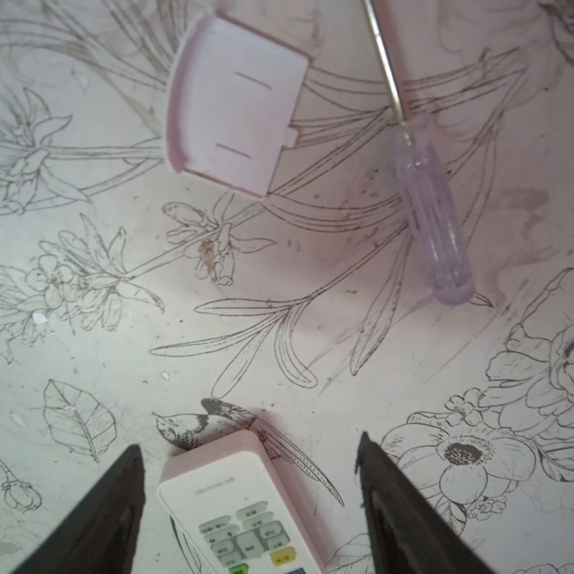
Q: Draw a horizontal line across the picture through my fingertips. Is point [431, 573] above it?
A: No.
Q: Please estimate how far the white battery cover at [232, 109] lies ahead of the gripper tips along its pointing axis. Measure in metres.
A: Looks like 0.07 metres.
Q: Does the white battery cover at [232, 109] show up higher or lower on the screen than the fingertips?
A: In the frame, the white battery cover at [232, 109] appears higher than the fingertips.
